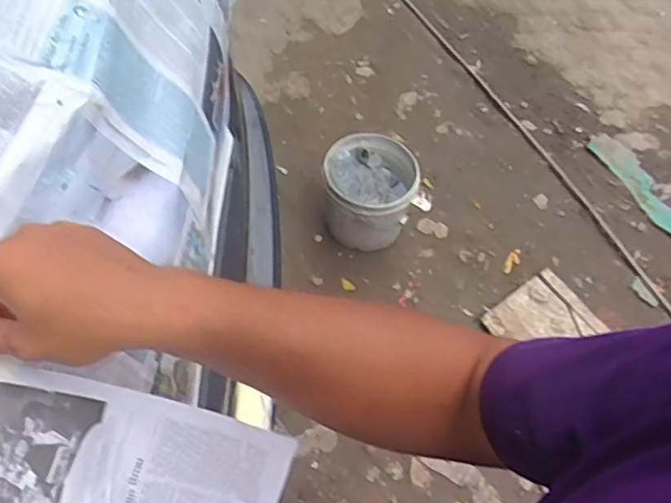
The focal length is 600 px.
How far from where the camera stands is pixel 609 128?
210.1 cm

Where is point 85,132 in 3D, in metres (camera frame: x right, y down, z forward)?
(-0.193, -0.092, 0.459)

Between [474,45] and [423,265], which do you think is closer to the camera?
[423,265]

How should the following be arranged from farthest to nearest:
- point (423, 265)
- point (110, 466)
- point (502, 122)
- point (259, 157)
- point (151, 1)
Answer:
point (502, 122) → point (423, 265) → point (259, 157) → point (151, 1) → point (110, 466)

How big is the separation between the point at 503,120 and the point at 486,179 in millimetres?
262

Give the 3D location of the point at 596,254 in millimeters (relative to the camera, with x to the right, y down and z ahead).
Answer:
(769, 8, 1782)

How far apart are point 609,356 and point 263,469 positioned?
256 millimetres

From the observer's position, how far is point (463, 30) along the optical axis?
7.472 feet

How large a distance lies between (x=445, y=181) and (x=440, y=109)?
302mm

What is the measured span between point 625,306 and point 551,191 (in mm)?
412

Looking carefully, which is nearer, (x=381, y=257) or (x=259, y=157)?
(x=259, y=157)

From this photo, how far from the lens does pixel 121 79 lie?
0.495 m

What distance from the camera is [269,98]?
205.4 centimetres

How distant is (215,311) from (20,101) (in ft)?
0.699

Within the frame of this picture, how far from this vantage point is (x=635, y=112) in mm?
2159

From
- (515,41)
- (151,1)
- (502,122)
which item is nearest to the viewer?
(151,1)

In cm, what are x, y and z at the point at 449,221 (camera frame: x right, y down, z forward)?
(34.3, -9.2, 181.7)

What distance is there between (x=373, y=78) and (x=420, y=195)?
51.4 centimetres

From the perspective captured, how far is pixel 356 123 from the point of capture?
2.012m

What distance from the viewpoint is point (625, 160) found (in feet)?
6.602

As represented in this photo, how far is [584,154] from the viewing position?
1.998 meters

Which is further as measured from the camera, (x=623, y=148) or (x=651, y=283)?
(x=623, y=148)

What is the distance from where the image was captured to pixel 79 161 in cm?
45.7
